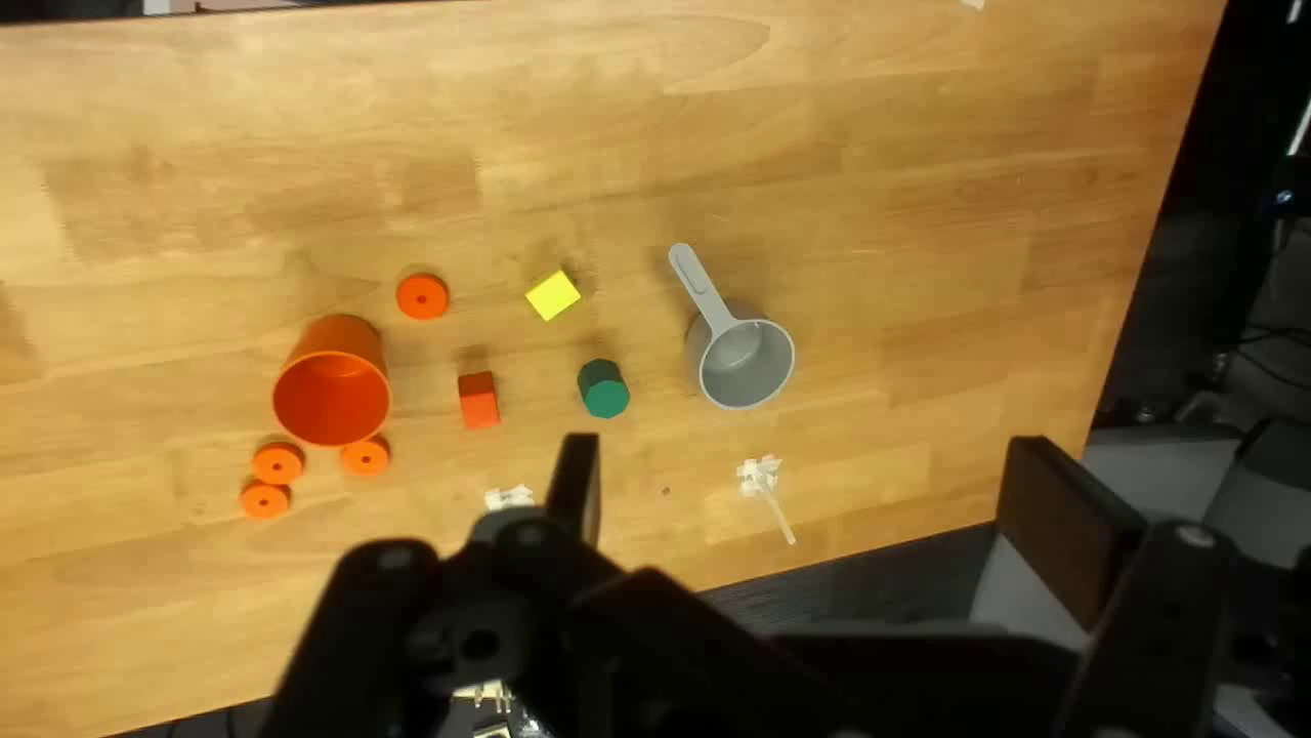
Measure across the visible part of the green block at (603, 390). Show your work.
Actual span ≈ 5.4 cm
Edges: (590, 359), (615, 417)
Span in the image = √((615 − 590)² + (417 − 359)²) = 63 px
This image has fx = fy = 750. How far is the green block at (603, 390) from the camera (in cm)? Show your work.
Depth = focal length × actual span / span in the image = 750 × 5.4 / 63 = 64.3 cm
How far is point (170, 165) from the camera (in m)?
0.493
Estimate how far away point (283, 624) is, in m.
0.700
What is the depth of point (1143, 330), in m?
1.820
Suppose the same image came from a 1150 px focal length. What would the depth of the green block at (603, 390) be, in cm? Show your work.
Depth = focal length × actual span / span in the image = 1150 × 5.4 / 63 = 98.6 cm
